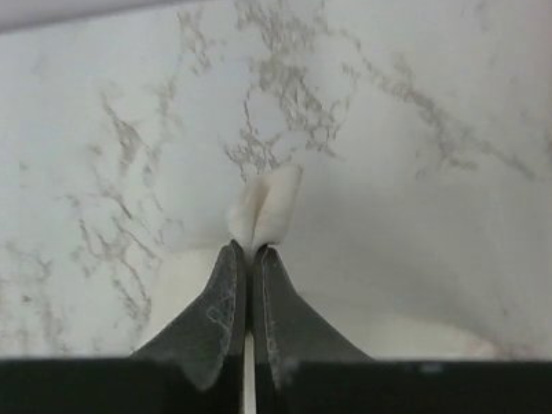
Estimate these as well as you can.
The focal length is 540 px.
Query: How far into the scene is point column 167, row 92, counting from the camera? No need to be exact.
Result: Approx. 321 mm
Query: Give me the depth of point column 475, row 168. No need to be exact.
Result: Approx. 291 mm
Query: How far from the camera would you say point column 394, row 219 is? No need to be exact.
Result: Approx. 294 mm
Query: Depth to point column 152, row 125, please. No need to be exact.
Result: Approx. 320 mm
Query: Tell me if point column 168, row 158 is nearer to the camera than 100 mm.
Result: No
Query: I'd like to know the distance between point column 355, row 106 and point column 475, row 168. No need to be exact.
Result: Approx. 73 mm
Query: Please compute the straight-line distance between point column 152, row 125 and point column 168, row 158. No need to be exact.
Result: Approx. 23 mm
